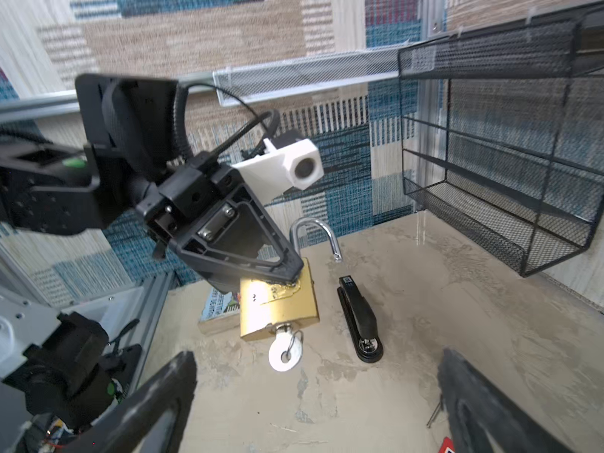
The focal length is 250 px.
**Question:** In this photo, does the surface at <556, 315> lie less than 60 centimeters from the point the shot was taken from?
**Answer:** yes

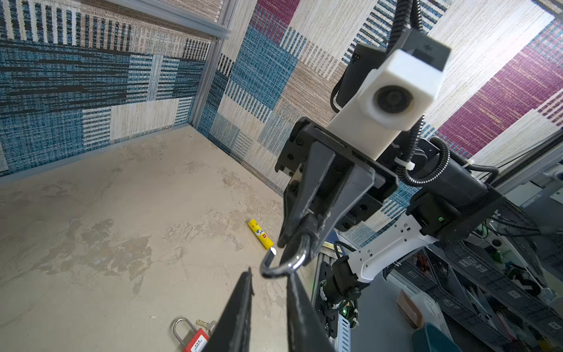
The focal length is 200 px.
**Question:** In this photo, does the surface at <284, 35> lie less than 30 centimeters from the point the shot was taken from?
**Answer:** no

